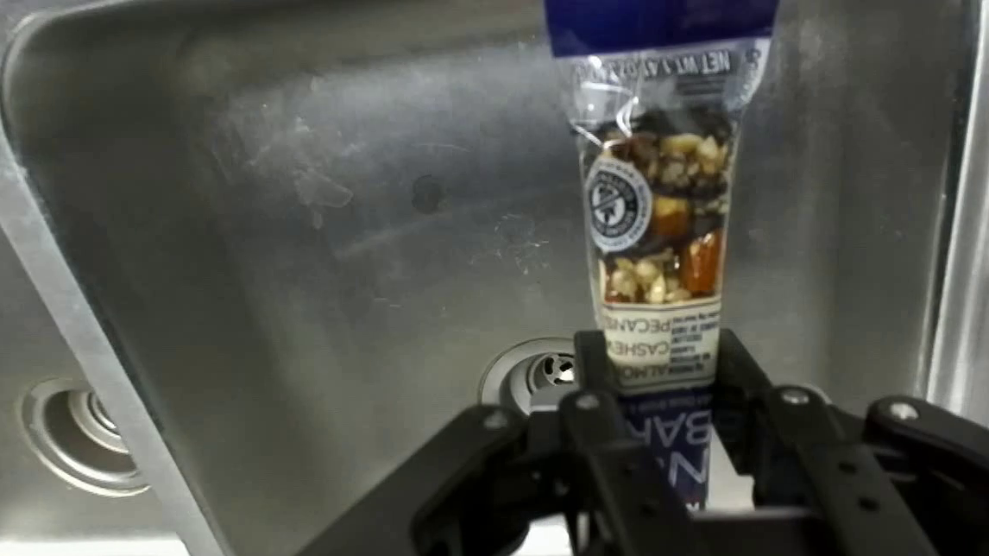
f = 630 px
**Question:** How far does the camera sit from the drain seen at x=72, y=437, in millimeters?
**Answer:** Roughly 530 millimeters.

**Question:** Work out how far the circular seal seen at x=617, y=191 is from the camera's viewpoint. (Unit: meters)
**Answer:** 0.130 meters, roughly.

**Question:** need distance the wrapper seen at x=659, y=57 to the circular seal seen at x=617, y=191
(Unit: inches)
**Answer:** approx 1.1 inches

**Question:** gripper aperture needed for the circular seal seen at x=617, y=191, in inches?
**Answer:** Around 0.5 inches, I'd say.

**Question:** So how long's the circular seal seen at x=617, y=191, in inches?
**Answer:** Maybe 0.8 inches.

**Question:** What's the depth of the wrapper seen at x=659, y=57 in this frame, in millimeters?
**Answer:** It's 116 millimeters away.

